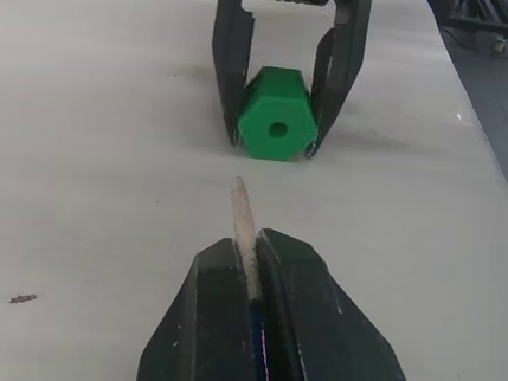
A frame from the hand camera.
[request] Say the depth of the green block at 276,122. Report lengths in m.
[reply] 0.179 m
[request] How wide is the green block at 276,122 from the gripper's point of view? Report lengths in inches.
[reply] 1.1 in
